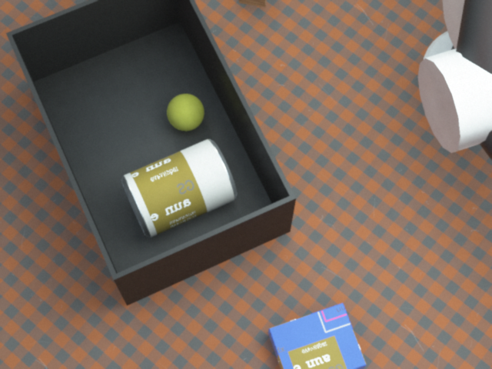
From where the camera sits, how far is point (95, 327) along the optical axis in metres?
1.054

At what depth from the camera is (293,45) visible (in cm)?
116.8

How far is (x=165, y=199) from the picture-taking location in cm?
102.6

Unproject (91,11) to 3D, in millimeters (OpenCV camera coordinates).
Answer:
(-171, -191, 1064)

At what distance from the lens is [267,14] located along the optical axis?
3.879ft

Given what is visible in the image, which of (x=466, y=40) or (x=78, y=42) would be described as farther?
(x=78, y=42)

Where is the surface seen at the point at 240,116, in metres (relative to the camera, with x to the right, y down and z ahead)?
(-0.006, -0.074, 1.057)

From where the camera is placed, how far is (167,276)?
3.367ft

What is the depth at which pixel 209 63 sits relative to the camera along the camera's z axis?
1101 mm

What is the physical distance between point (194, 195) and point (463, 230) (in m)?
0.310

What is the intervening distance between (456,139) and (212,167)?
0.891ft

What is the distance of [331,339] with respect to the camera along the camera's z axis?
3.359 feet

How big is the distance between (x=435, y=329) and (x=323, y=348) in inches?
5.16

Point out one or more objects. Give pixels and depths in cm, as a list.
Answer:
- ball (185,112): 109.1 cm

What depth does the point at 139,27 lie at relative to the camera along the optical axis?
114.3 cm

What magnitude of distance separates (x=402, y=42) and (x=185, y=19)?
264 mm

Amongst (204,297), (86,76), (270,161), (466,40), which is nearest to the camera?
(466,40)

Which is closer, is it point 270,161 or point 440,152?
point 270,161
